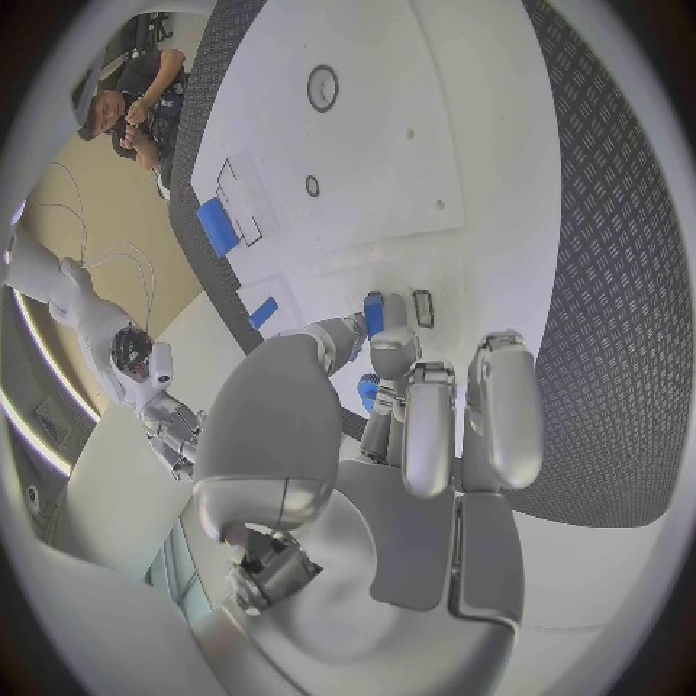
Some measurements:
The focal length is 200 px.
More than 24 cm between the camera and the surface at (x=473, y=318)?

no

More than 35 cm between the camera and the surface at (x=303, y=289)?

no

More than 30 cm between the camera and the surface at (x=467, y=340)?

no

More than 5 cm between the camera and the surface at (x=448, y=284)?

yes

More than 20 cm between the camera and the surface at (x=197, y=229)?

yes

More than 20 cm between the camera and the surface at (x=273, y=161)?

no

